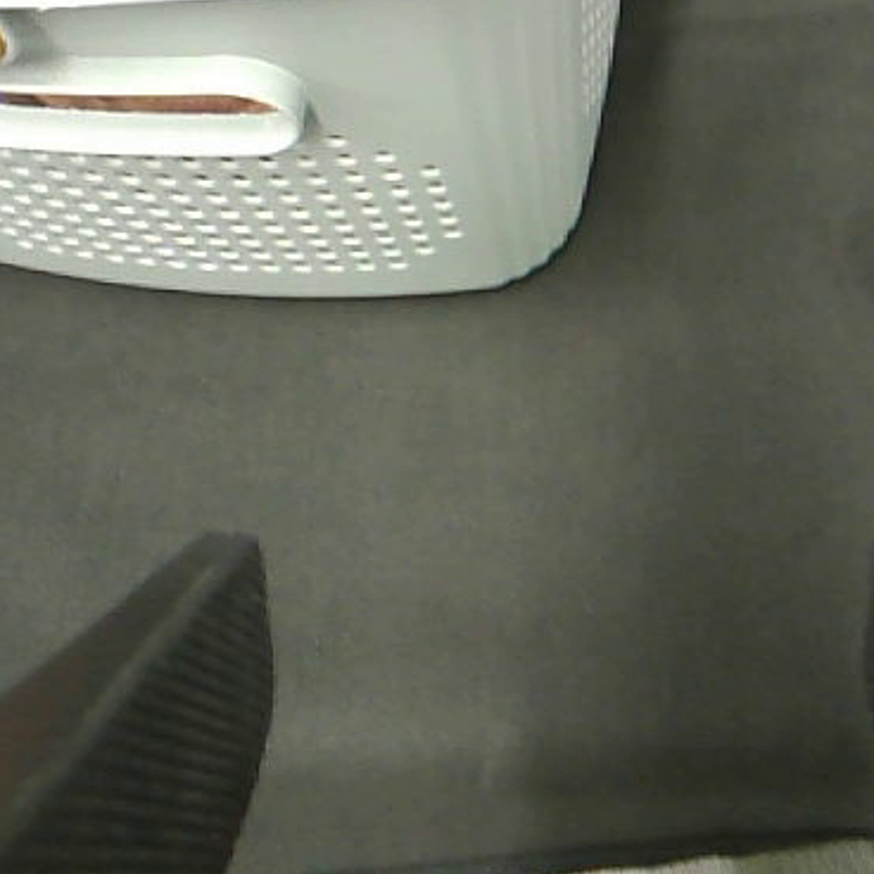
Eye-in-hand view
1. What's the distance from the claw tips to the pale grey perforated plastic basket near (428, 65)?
16.5 centimeters
